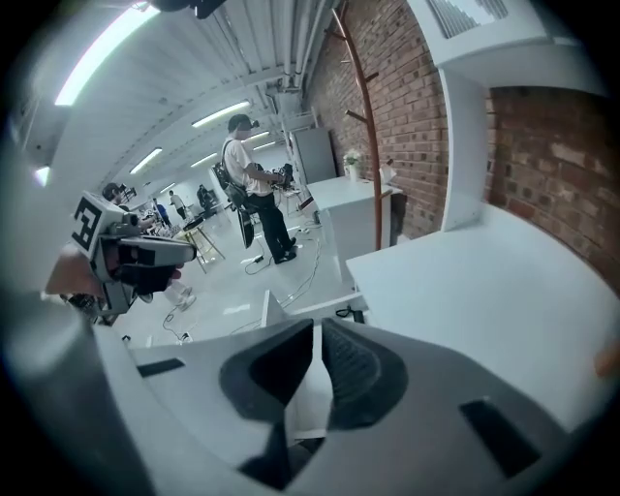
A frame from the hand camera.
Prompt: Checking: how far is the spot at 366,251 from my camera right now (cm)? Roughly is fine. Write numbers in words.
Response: one hundred thirteen centimetres

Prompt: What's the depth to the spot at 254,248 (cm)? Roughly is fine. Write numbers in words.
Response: two hundred thirty-three centimetres

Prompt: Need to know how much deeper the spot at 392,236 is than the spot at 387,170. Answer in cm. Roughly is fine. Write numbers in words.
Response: sixty-three centimetres

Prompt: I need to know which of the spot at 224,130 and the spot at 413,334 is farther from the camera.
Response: the spot at 224,130

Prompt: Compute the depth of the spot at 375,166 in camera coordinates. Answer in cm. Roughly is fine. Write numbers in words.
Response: fifty-three centimetres

